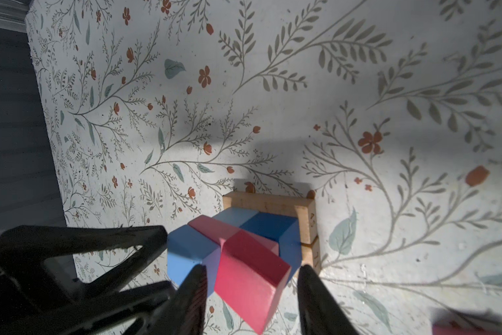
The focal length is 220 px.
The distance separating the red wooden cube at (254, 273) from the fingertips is 2 mm.
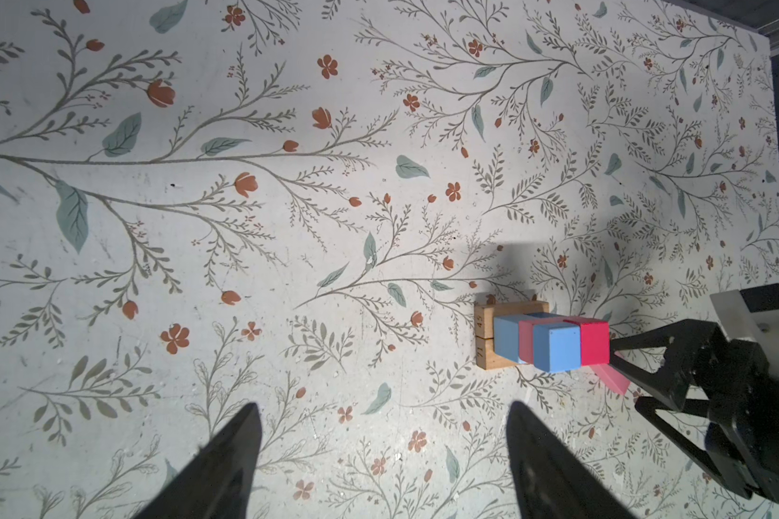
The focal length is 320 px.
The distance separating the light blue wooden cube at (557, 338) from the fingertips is 180 mm.
